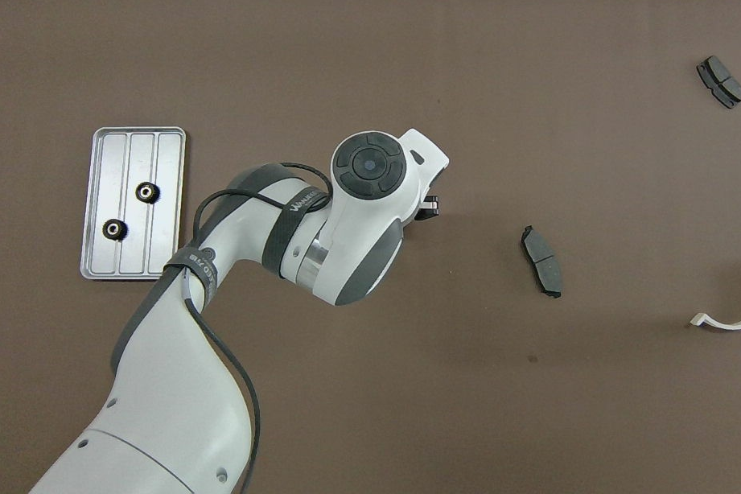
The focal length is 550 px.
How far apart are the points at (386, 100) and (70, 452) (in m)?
0.651
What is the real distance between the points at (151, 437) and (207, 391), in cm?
4.6
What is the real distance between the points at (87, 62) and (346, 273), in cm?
68.1
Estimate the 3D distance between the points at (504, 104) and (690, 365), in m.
0.503
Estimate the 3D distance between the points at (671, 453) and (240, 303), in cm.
69.4
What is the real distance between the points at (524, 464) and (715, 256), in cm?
43.9
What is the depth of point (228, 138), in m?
0.889
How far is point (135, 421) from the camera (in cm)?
37.0
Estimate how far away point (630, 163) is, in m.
0.894
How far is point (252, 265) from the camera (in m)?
0.862
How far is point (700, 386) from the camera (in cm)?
84.9
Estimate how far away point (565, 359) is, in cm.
85.2
